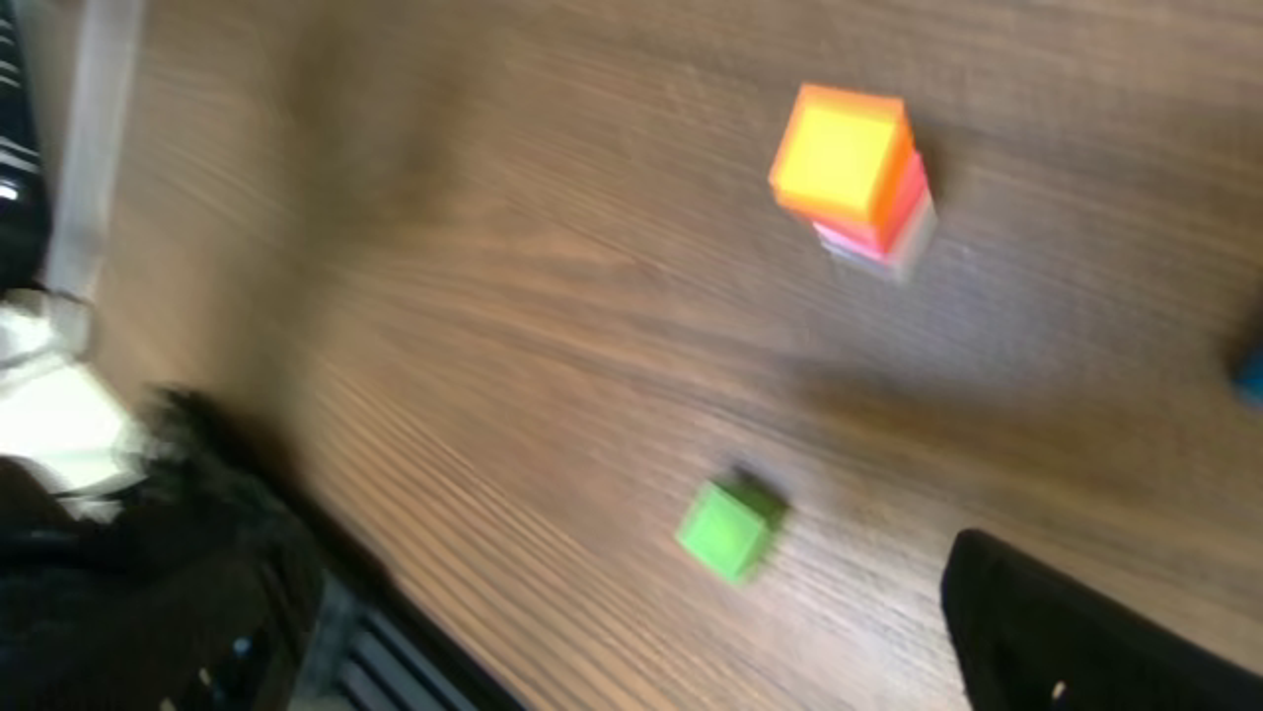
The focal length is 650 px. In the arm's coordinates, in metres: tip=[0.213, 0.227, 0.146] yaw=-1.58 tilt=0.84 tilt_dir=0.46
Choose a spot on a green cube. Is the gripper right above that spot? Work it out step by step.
Green cube: pixel (725, 532)
Going straight down, the gripper lands at: (866, 488)
Gap right in the picture ≈ -0.048 m
Gap up in the picture ≈ -0.016 m
Picture right, in the arm's axes = (cos(yaw), sin(yaw)) = (cos(-1.58), sin(-1.58)) = (-0.009, -1.000)
Picture up, in the arm's axes = (-sin(yaw), cos(yaw)) = (1.000, -0.009)
Move = gap right × picture right + gap up × picture up = -0.048 × (-0.009, -1.000) + (-0.016) × (1.000, -0.009) = (-0.016, 0.048) m
New position = tip + move = (0.213, 0.227) + (-0.016, 0.048) = (0.197, 0.275) m
Distance to move = √((-0.016)² + 0.048²) = 0.051 m
Lined up (within 0.02 m)? 0.051 ≥ 0.02, so no
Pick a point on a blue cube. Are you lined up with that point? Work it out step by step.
Blue cube: pixel (1252, 372)
Going straight down, the gripper lands at: (866, 488)
Gap right in the picture ≈ 0.108 m
Gap up in the picture ≈ 0.037 m
Picture right, in the arm's axes = (cos(yaw), sin(yaw)) = (cos(-1.58), sin(-1.58)) = (-0.009, -1.000)
Picture up, in the arm's axes = (-sin(yaw), cos(yaw)) = (1.000, -0.009)
Move = gap right × picture right + gap up × picture up = 0.108 × (-0.009, -1.000) + 0.037 × (1.000, -0.009) = (0.036, -0.108) m
New position = tip + move = (0.213, 0.227) + (0.036, -0.108) = (0.249, 0.119) m
Distance to move = √(0.036² + (-0.108)²) = 0.114 m
Lined up (within 0.02 m)? 0.114 ≥ 0.02, so no
